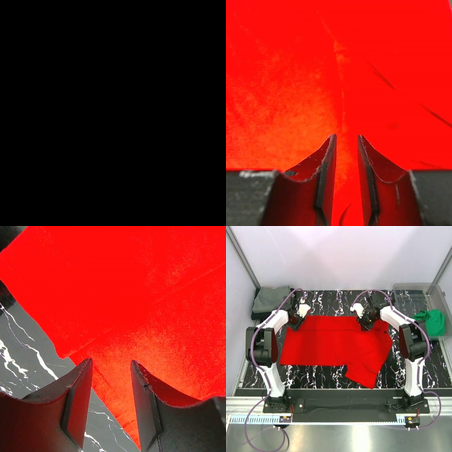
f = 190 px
Work out how far the red cloth @ 290,70 is from the point at 335,58. Measure in centimetres.
Answer: 4.4 cm.
If I'm looking through this camera, how far away is the point at 297,150? Measure in centimetres.
Answer: 19.5 cm.
Depth reading at the red cloth @ 290,70? Measure in centimetres.
Answer: 17.4 cm.
Estimate how far from the lens the point at 317,69 is. Measure in centimetres.
Answer: 17.2 cm.
Estimate the distance from the camera to the point at 386,146. Measure in centimetres.
Answer: 17.6 cm.
